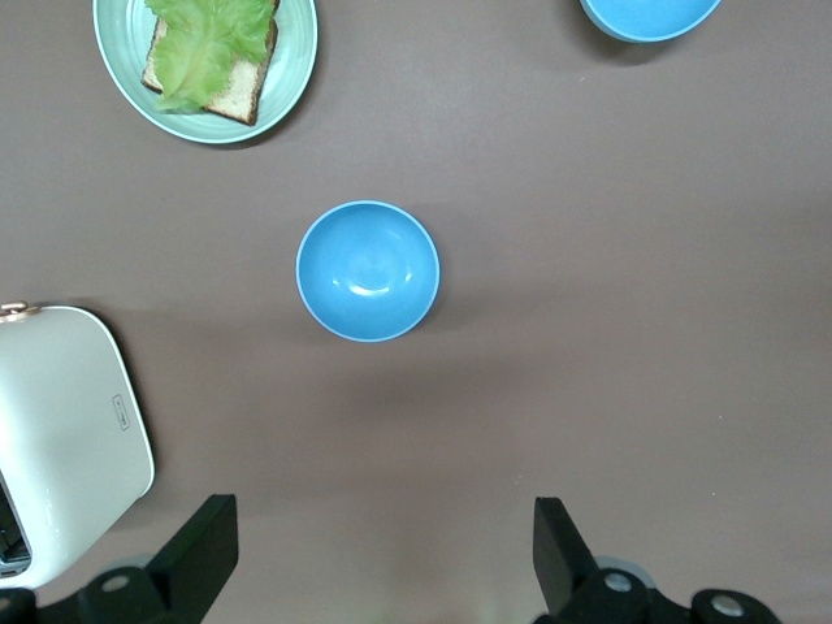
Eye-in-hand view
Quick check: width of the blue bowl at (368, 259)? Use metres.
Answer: approximately 0.13 metres
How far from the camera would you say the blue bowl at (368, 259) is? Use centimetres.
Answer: approximately 51 centimetres
